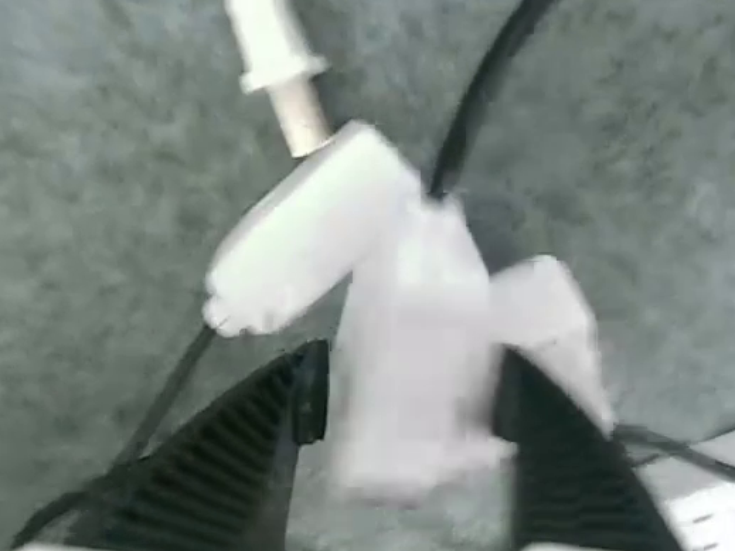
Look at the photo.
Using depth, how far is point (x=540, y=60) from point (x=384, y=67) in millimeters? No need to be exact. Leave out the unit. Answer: 38
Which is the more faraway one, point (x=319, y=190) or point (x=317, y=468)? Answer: point (x=317, y=468)
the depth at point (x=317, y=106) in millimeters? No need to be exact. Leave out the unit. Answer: 151
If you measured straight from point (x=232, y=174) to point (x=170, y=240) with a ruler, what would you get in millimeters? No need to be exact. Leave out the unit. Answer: 23
